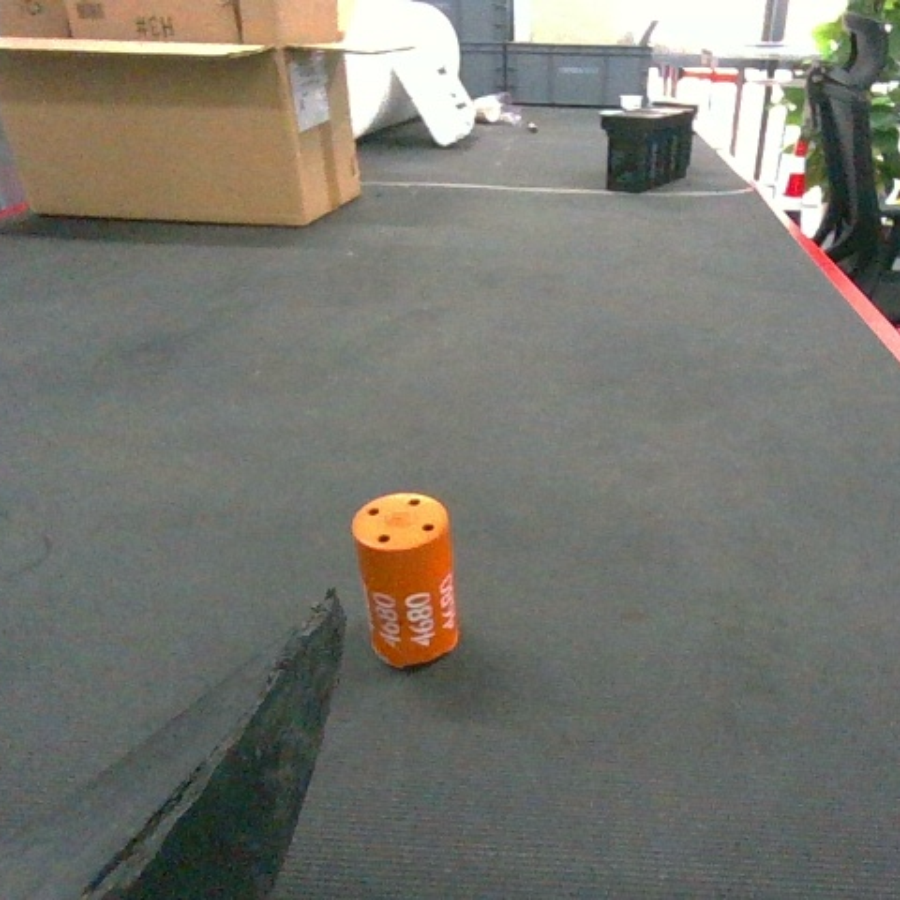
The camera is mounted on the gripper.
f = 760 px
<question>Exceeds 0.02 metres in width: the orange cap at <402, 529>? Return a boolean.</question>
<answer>True</answer>
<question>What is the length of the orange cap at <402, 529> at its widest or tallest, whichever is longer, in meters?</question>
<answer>About 0.087 metres</answer>
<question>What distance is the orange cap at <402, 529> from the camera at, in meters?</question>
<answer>About 0.352 metres</answer>
